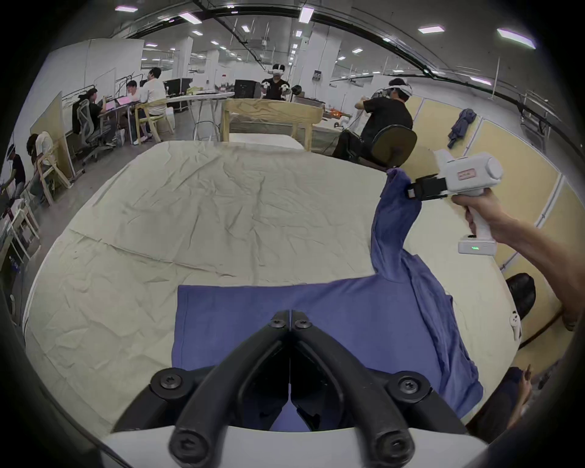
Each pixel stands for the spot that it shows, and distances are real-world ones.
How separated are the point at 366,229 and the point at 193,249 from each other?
42.2cm

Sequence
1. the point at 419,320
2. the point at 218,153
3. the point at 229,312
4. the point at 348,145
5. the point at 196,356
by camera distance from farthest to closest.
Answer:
the point at 348,145
the point at 218,153
the point at 419,320
the point at 229,312
the point at 196,356

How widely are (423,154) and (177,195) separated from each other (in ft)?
7.69

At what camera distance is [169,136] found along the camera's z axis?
2.10 m

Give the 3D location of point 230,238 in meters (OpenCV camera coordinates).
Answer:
(-0.125, 0.007, 0.335)

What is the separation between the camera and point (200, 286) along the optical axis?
25.3cm

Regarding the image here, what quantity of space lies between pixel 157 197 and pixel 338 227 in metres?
0.49

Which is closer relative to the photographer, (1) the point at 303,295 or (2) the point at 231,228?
(1) the point at 303,295

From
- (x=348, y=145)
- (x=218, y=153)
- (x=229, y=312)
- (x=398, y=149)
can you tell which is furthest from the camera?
(x=348, y=145)

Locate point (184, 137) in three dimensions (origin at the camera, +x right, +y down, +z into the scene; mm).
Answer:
(-1700, -1525, 2091)

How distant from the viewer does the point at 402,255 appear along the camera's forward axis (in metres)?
0.40

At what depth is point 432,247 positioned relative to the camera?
0.47 meters

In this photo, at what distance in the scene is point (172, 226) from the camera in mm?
320

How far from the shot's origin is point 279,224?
0.39m

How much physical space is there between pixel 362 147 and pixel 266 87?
6.399 ft

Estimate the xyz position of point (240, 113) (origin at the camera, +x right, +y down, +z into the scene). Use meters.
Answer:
(-0.230, -0.531, 0.619)

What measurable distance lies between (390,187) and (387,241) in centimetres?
13.7

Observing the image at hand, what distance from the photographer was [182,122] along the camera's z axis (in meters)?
2.88

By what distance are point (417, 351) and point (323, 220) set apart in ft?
1.22

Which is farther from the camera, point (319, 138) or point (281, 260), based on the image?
point (319, 138)

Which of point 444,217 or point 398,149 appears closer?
point 444,217

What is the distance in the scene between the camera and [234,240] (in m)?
0.34

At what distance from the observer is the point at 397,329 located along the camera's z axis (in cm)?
25.9
